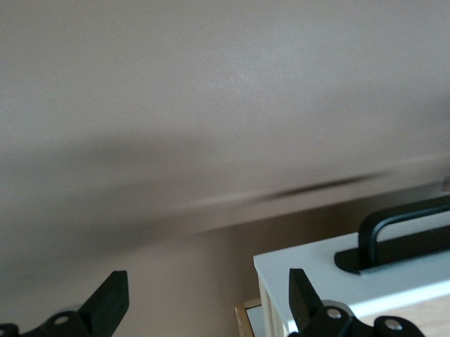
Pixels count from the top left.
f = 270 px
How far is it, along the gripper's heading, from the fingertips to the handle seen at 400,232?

6.9 cm

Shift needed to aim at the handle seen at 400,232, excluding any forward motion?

Right by 15.9 cm, up by 0.3 cm

